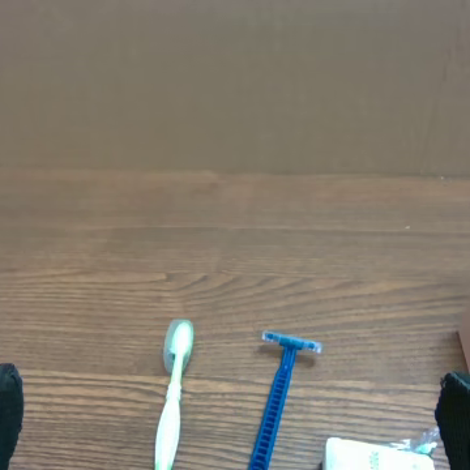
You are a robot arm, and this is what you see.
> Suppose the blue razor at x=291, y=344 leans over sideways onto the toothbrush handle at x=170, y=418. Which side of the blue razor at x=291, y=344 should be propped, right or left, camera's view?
left
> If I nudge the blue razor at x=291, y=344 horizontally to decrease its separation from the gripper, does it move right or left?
left
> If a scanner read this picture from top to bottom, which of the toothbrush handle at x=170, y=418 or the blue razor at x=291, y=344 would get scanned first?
the blue razor
